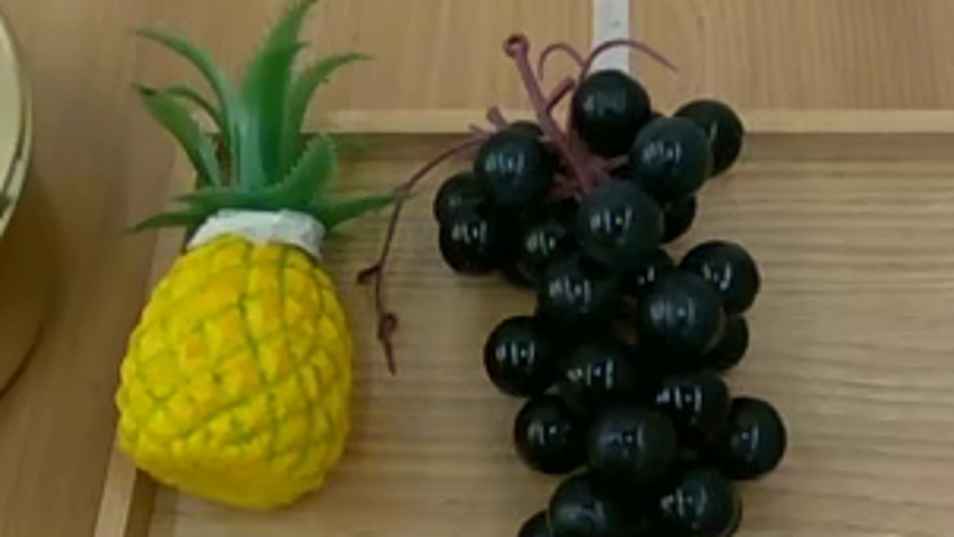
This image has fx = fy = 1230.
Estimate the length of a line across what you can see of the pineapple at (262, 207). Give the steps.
Real size: about 12.4 cm
Edges: (242, 503), (276, 24)
Size in the image = sqrt((276 - 242)^2 + (503 - 24)^2) = 480 px
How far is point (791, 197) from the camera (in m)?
0.361
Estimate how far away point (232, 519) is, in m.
0.330
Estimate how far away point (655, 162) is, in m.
0.302
